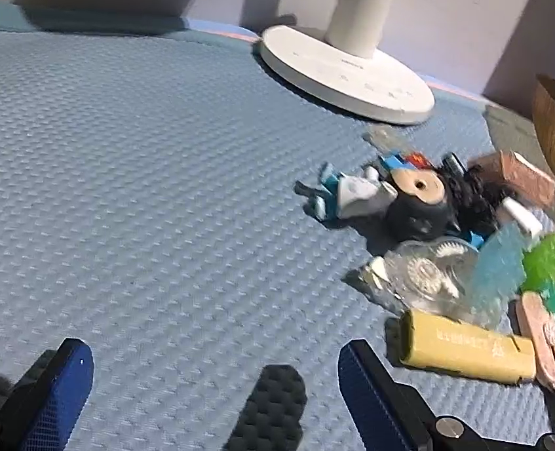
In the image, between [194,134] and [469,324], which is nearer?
[469,324]

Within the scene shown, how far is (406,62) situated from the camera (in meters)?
0.423

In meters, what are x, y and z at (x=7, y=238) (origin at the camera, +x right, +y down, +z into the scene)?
(-0.106, 0.005, 0.133)

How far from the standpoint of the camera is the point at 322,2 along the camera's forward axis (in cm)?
37.1

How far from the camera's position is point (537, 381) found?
0.162m

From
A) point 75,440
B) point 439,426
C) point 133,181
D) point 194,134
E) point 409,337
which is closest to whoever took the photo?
point 439,426

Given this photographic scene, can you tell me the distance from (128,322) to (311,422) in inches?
2.82

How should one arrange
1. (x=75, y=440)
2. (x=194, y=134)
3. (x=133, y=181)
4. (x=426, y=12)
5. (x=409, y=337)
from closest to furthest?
(x=75, y=440)
(x=409, y=337)
(x=133, y=181)
(x=194, y=134)
(x=426, y=12)

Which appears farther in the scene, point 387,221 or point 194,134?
point 194,134

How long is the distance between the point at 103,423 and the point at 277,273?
0.290 feet

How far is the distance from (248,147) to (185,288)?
0.099 metres

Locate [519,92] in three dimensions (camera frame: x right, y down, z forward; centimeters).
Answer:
(34.3, -18.2, 46.4)

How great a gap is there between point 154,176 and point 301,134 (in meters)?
0.099

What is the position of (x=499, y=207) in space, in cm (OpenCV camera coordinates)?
(13.6, -1.2, 21.7)

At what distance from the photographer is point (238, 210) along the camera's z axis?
0.181m

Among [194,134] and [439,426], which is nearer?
[439,426]

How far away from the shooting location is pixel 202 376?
0.405 ft

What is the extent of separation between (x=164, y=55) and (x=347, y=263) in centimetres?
19.9

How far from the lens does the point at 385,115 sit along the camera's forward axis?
0.276 meters

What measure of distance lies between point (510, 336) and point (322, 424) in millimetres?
103

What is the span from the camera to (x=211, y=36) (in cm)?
31.2

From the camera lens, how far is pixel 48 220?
0.145 m

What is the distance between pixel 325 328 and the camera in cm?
15.1
